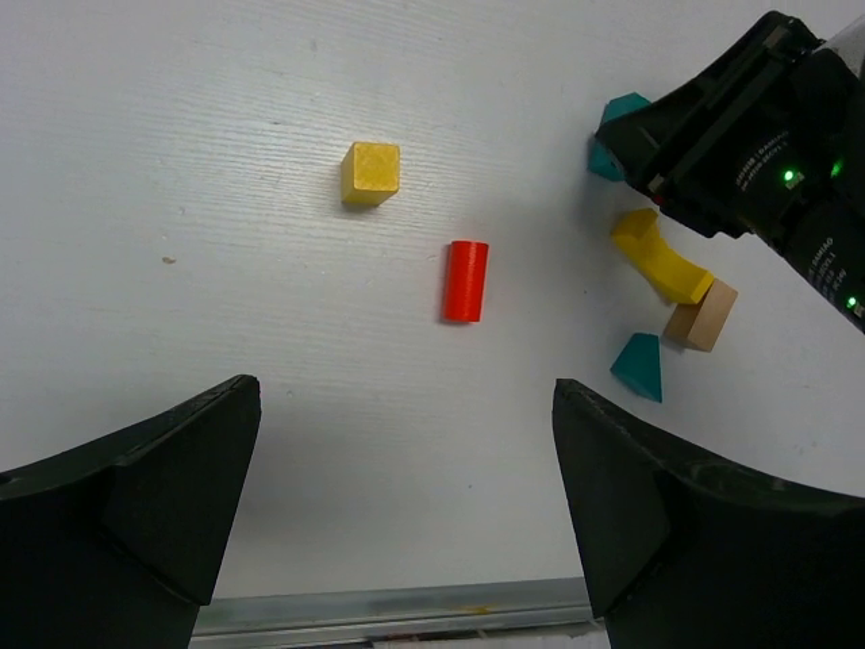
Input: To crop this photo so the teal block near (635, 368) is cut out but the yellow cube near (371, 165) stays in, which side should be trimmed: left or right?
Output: right
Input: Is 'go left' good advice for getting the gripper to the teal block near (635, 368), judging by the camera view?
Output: no
